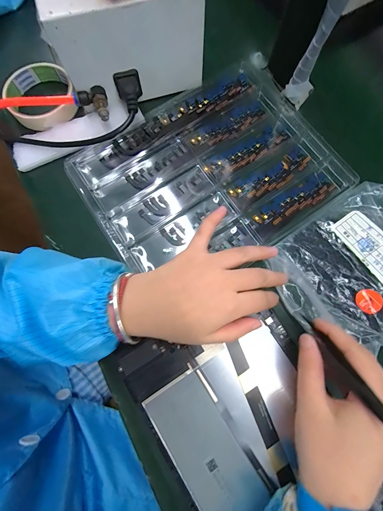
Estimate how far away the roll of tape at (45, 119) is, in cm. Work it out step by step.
Endpoints: (7, 109), (72, 83)
Actual span: about 8.7 cm
Span in the image = sqrt((72 - 7)^2 + (109 - 83)^2) = 70 px
Focal length: about 240 px
Distance = focal length * actual span / span in the image = 240 * 8.7 / 70 = 29.8 cm
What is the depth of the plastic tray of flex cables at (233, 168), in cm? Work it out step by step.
Endpoints: (107, 240), (308, 123)
Actual span: about 28.0 cm
Span in the image = sqrt((308 - 107)^2 + (240 - 123)^2) = 233 px
Distance = focal length * actual span / span in the image = 240 * 28.0 / 233 = 28.8 cm
